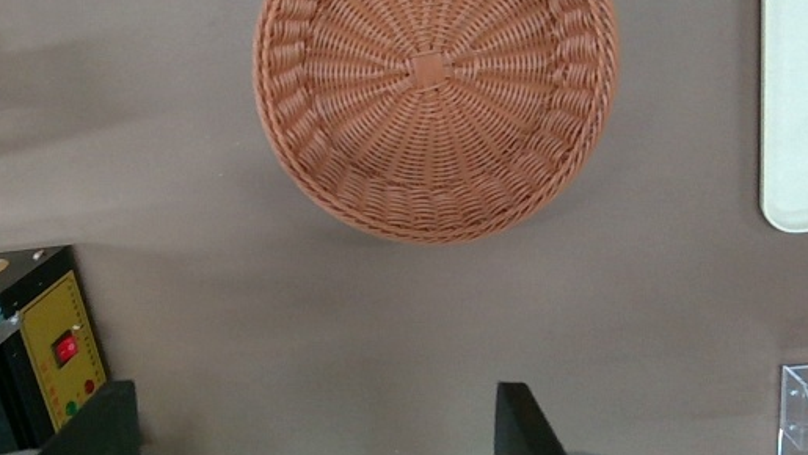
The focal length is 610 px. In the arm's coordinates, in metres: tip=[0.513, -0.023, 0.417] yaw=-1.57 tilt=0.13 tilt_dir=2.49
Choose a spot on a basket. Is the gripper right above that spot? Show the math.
Basket: pixel (436, 32)
Where the gripper would land: (385, 136)
Error right in the image ~ 0.045 m
Error up in the image ~ 0.091 m
Image right, in the arm's axes = (cos(yaw), sin(yaw)) = (cos(-1.57), sin(-1.57)) = (0.001, -1.000)
Image up, in the arm's axes = (-sin(yaw), cos(yaw)) = (1.000, 0.001)
Move = error right * image right + error up * image up = 0.045 * (0.001, -1.000) + 0.091 * (1.000, 0.001) = (0.091, -0.045) m
Goal = tip + move = (0.513, -0.023) + (0.091, -0.045) = (0.604, -0.068) m
Distance to move = sqrt(0.091**2 + (-0.045)**2) = 0.102 m
Lined up (within 0.02 m)? 0.102 >= 0.02, so no
